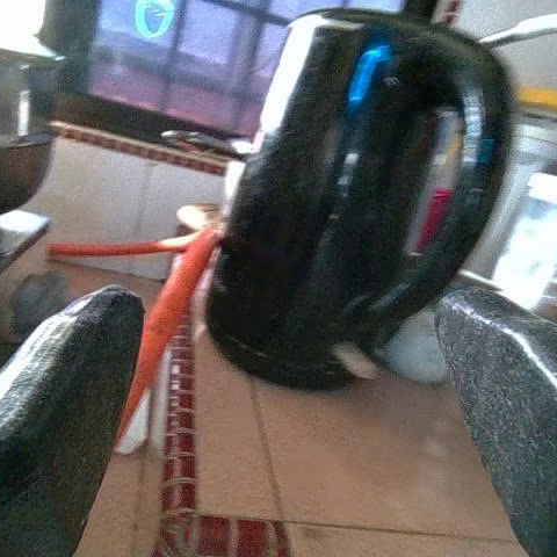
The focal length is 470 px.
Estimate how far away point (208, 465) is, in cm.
24.8
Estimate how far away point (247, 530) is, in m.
0.218
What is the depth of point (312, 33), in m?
0.308
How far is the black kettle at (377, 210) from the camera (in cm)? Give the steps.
True size ≈ 16.9 cm
Edges: (245, 168), (475, 241)
Size in the image = √((475 - 245)² + (241 - 168)²) = 241 px
Depth = focal length · true size / size in the image = 470 · 16.9 / 241 = 33.0 cm
